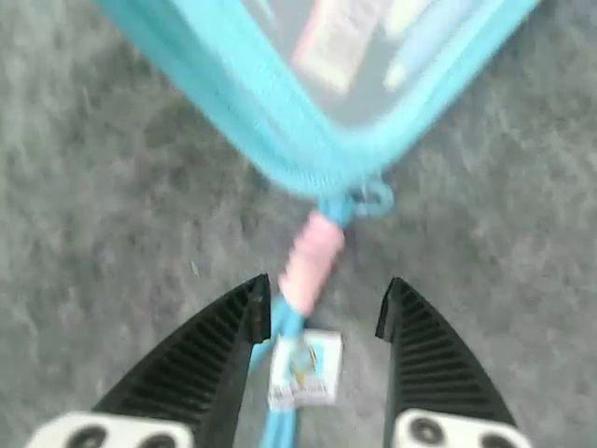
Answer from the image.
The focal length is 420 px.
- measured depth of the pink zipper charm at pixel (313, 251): 158 millimeters
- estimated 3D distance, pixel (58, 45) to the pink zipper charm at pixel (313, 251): 120 millimeters
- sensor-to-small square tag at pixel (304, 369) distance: 172 millimeters
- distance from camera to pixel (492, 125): 161 millimeters
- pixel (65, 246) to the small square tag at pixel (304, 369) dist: 105 millimeters
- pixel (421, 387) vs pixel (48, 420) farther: pixel (48, 420)
